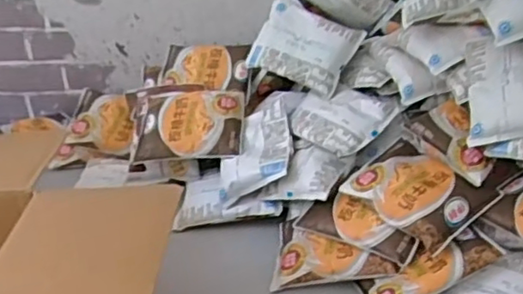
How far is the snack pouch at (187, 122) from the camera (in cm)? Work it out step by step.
Opposite edges: (134, 127), (244, 120)
Physical size ≈ 13.0 cm
Size in the image = √((244 - 134)² + (127 - 120)²) = 110 px
Focal length ≈ 620 px
Distance from the camera = focal length × physical size / size in the image = 620 × 13.0 / 110 = 73.3 cm
